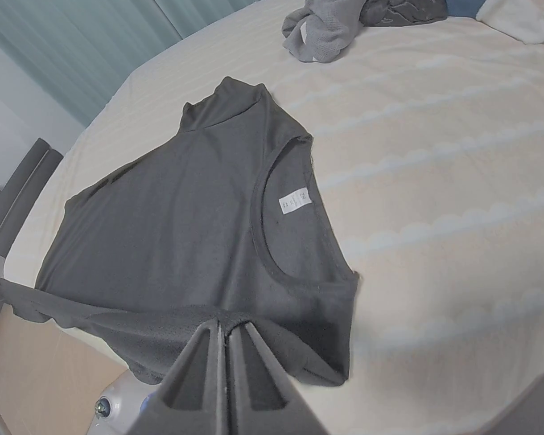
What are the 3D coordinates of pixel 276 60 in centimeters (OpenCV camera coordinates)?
(2.2, -32.1, 42.2)

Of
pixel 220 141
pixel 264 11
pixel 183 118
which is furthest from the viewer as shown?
pixel 264 11

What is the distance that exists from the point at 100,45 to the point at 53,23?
20.98 inches

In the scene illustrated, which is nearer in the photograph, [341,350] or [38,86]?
[341,350]

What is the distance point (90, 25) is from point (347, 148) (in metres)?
2.211

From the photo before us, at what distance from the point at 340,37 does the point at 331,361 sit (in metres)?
0.441

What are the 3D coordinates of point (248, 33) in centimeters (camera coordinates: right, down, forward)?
(-4.9, -57.8, 60.5)

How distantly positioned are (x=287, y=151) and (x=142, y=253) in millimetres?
231

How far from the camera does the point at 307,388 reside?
15.3cm

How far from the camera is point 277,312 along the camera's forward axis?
0.190 m

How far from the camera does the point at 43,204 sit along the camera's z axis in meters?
0.596

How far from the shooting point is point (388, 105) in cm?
26.1

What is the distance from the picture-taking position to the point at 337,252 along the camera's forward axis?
0.667ft

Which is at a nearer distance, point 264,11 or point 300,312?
point 300,312

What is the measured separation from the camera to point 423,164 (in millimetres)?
211

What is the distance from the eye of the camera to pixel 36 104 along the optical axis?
4.566 feet

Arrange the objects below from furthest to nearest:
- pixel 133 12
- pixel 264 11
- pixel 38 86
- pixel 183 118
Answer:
pixel 38 86 → pixel 133 12 → pixel 264 11 → pixel 183 118

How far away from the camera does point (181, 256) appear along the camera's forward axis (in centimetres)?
25.3

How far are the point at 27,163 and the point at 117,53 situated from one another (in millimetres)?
1355

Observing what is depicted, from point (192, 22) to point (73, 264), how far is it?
1682 mm

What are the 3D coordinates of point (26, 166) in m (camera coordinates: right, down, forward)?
(-2.235, -0.446, 1.339)

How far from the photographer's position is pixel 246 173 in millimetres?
282

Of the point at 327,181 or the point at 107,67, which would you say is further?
the point at 107,67
